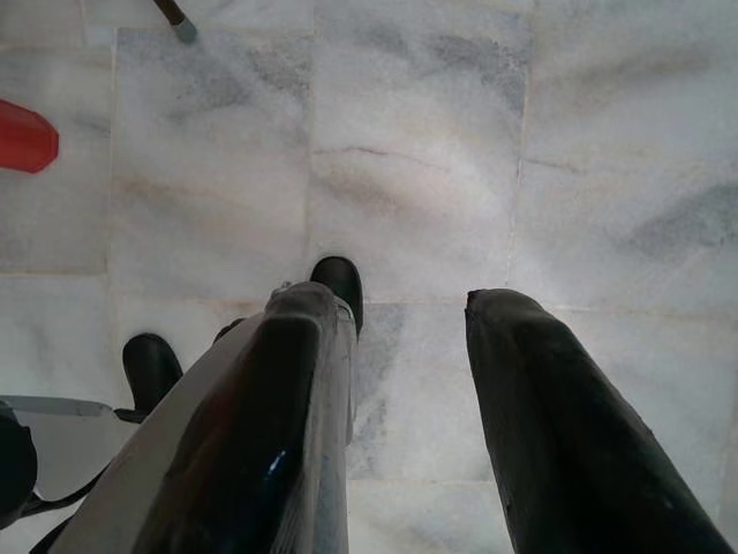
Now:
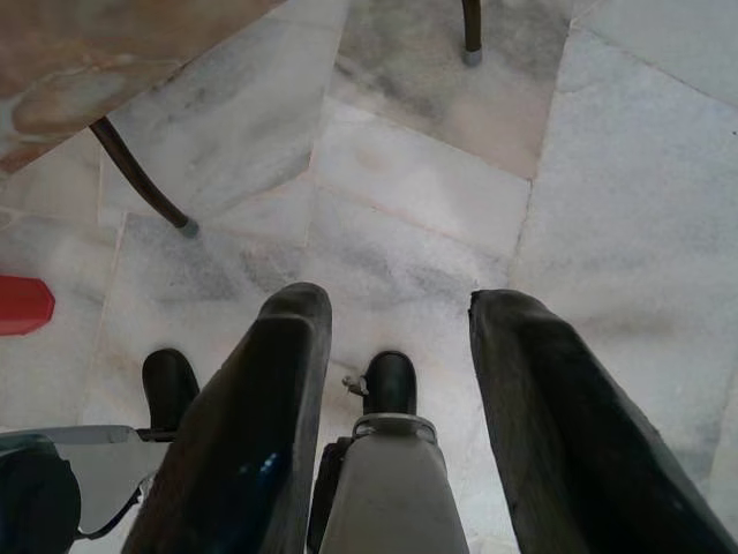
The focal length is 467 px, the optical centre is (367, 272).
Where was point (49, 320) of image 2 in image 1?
[56, 155]
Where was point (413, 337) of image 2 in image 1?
[441, 112]
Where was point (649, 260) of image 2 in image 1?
out of view
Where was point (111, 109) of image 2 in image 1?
out of view
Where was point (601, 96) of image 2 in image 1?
out of view
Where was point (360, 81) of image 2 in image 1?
out of view
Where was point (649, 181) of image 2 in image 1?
out of view
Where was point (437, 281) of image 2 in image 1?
[458, 48]
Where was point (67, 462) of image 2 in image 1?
moved
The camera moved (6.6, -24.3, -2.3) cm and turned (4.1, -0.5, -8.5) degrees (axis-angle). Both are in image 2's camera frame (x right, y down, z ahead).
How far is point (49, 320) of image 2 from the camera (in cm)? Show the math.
Same point in image 1: (56, 155)
Lens distortion: small
With the camera's turn undone = (56, 155) rotated by (-4.1, 0.5, 8.5) degrees = (85, 147)
Shift in y = 147 - 320 = -173 px
Pixels from centre = 147 - 272 = -125 px
Depth = (focal length · move down - pixels from centre · move ahead) / shift = (467 · (-24.3) - (-125) · (-2.3)) / (-173) = (-11348.1 - 287.5) / (-173) = -11635.6 / (-173) = 67.3 cm
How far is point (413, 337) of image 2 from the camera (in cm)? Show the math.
Same point in image 1: (441, 112)
Lens distortion: small
With the camera's turn undone = (441, 112) rotated by (-4.1, 0.5, 8.5) degrees = (464, 161)
Shift in y = 161 - 337 = -176 px
Pixels from centre = 161 - 272 = -111 px
Depth = (focal length · move down - pixels from centre · move ahead) / shift = (467 · (-24.3) - (-111) · (-2.3)) / (-176) = (-11348.1 - 255.3) / (-176) = -11603.4 / (-176) = 65.9 cm
